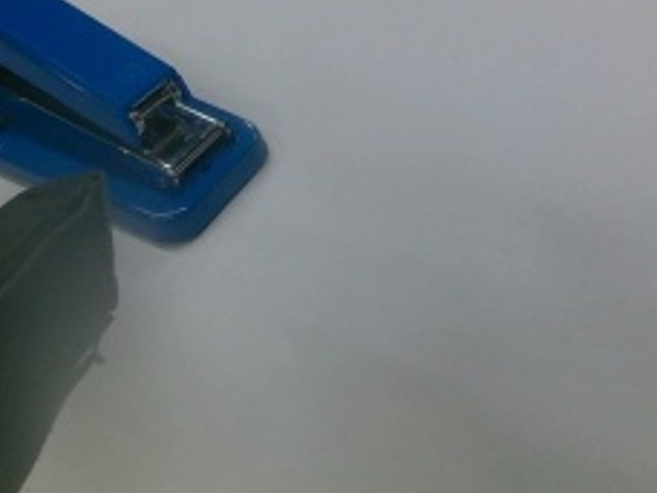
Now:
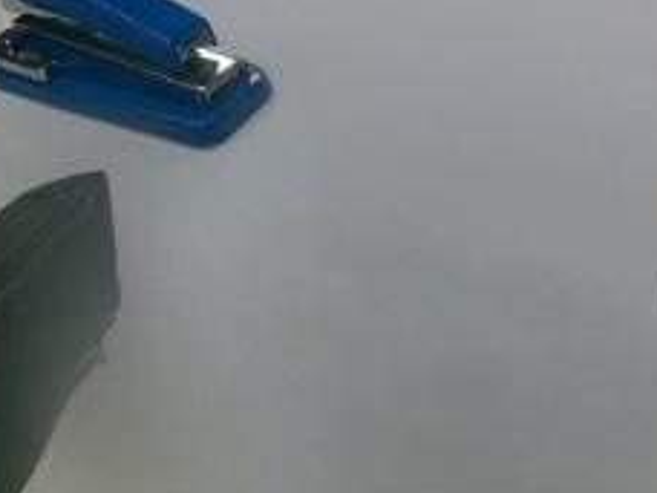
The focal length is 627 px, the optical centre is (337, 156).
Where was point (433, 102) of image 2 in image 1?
[484, 177]
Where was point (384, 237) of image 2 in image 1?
[406, 419]
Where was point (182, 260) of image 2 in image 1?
[121, 444]
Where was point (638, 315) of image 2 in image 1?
out of view
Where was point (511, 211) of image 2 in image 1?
[594, 380]
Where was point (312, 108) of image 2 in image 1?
[320, 182]
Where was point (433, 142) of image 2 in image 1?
[482, 247]
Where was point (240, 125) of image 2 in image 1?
[223, 208]
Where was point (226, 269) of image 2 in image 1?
[178, 465]
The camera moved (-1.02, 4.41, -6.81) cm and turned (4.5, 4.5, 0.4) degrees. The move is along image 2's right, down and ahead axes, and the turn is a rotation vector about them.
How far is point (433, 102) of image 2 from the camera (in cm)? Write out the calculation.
Same point in image 1: (484, 177)
Lens distortion: small
Without the rotation = (484, 177) rotated by (-4.5, -4.5, -0.4) degrees = (434, 225)
Disparity in y = 225 - 102 = 123 px
Pixels from centre = 225 - 156 = 69 px
Depth = (focal length * move down - pixels from centre * move ahead) / disparity = (627 * 4.41 - 69 * (-6.81)) / 123 = (2765.07 - (-469.89)) / 123 = 3234.96 / 123 = 26.3 cm
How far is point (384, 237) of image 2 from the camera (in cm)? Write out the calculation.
Same point in image 1: (406, 419)
Lens distortion: small
Without the rotation = (406, 419) rotated by (-4.5, -4.5, -0.4) degrees = (360, 477)
Disparity in y = 477 - 237 = 240 px
Pixels from centre = 477 - 156 = 321 px
Depth = (focal length * move down - pixels from centre * move ahead) / disparity = (627 * 4.41 - 321 * (-6.81)) / 240 = (2765.07 - (-2186.01)) / 240 = 4951.08 / 240 = 20.6 cm
